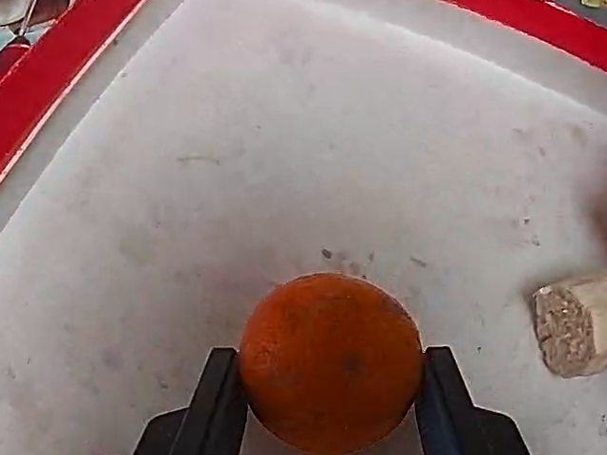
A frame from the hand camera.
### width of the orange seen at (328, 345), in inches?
1.4

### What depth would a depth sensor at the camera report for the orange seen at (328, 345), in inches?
4.0

